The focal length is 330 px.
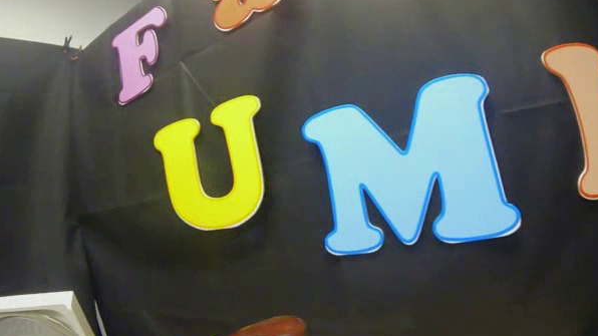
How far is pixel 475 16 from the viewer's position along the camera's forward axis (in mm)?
477

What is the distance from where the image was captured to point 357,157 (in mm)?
572

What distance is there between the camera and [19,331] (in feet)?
0.895

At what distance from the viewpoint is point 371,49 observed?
1.870 ft

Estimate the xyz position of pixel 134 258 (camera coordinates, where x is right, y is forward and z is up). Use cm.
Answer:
(-46.2, 79.0, -28.6)

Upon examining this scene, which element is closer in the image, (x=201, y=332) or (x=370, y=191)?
(x=370, y=191)

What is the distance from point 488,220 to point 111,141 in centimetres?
99.7

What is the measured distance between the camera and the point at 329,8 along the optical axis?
0.610m

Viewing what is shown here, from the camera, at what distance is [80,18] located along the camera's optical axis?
5.083ft

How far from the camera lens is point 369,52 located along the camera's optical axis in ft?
1.876

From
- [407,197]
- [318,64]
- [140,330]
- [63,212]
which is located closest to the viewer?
[407,197]

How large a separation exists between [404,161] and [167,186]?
1.830 feet

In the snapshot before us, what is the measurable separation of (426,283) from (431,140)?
277mm

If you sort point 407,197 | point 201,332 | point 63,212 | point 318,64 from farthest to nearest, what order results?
1. point 63,212
2. point 201,332
3. point 318,64
4. point 407,197

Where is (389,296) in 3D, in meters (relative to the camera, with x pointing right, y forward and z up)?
(0.175, 0.530, -0.258)

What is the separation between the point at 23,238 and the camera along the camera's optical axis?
2.311 ft

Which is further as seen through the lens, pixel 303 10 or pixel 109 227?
pixel 109 227

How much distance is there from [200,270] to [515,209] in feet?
2.234

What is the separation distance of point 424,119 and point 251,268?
18.90 inches

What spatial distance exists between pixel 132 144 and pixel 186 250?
15.01 inches

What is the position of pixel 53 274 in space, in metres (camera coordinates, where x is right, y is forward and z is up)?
(-0.776, 0.751, -0.371)

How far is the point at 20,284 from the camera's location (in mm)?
634

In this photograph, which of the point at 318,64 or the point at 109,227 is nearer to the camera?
the point at 318,64
